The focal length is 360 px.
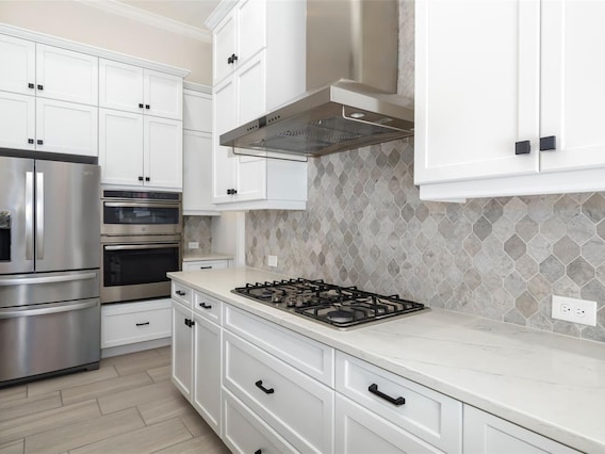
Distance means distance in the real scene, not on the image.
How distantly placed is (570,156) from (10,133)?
366 cm

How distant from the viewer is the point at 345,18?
69.2 inches

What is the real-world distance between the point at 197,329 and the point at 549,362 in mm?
1839

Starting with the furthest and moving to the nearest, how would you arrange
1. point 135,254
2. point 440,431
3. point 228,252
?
1. point 228,252
2. point 135,254
3. point 440,431

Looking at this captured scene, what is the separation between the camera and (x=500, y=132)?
105cm

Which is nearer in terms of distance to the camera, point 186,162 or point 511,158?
point 511,158

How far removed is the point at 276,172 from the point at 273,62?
25.6 inches

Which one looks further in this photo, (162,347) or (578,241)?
(162,347)

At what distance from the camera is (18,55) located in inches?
116

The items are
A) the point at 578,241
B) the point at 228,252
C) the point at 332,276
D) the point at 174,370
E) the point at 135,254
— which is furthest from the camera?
the point at 228,252

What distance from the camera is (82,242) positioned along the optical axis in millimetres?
3049

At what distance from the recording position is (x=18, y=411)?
96.7 inches

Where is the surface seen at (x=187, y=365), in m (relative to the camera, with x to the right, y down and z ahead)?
(-0.75, 0.90, 2.38)

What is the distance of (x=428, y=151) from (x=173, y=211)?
297 cm

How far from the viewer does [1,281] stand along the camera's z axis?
8.91 ft

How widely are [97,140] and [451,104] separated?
125 inches

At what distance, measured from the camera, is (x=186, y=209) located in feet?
12.6

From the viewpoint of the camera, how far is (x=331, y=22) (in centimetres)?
185

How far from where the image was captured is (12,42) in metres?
2.92

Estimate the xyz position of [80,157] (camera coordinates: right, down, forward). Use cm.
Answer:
(-196, -62, 324)

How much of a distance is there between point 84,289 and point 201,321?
1537 mm

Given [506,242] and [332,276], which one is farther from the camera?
[332,276]

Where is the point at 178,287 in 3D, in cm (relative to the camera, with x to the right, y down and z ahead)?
(-86, 42, 251)
